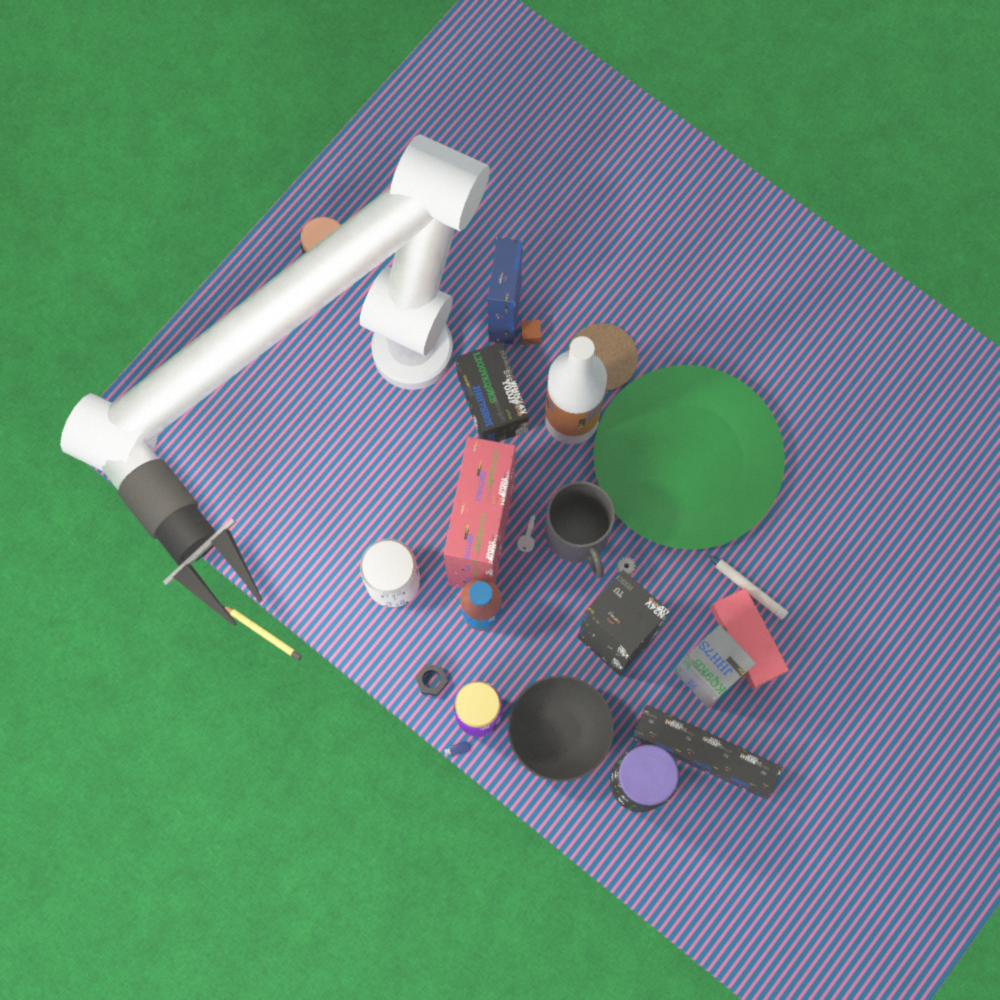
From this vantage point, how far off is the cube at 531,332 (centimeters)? Around 226 centimeters.
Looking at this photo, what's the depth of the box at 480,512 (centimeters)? Around 201 centimeters.
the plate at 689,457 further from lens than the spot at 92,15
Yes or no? No.
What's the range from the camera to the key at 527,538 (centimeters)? Around 221 centimeters.
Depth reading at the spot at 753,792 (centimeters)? Around 212 centimeters.
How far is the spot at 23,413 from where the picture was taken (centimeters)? Around 321 centimeters.
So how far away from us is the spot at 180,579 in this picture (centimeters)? Around 206 centimeters.
